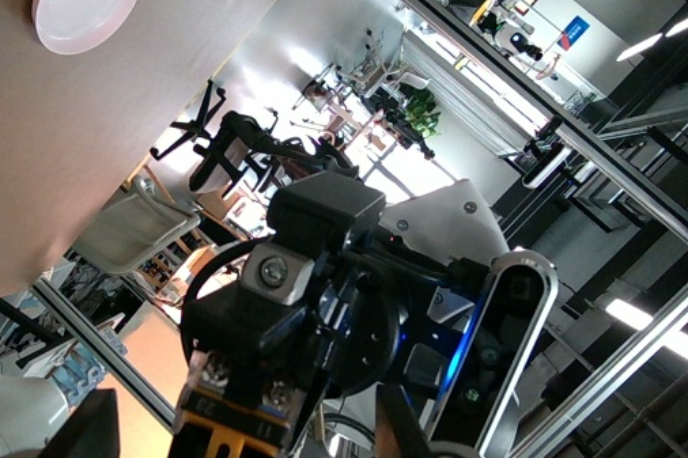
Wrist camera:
Must the end effector translate rightward to align with the switch at (237, 415)? Yes or no? -> no
need the TCP aimed at the switch at (237, 415), camera frame up or down? -> down
How far forward until the jaws are level with the switch at (237, 415)? Give it in cm. -> 7.6 cm
